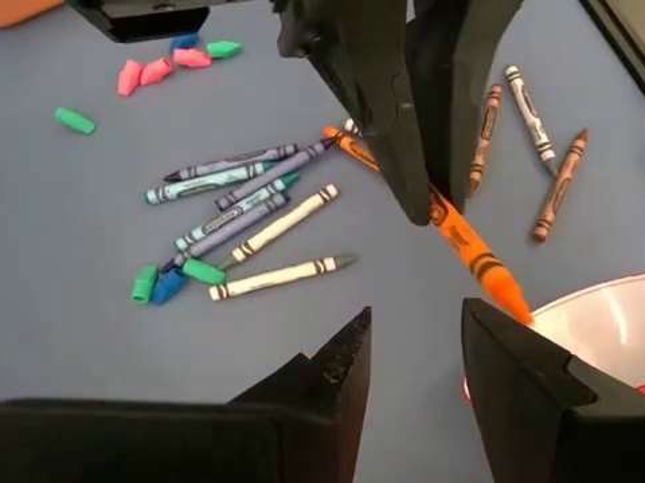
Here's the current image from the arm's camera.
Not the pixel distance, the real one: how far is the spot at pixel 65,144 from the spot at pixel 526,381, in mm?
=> 343mm
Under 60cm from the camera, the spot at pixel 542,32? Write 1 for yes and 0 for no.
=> 1
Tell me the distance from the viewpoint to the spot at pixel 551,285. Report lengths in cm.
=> 25.6cm
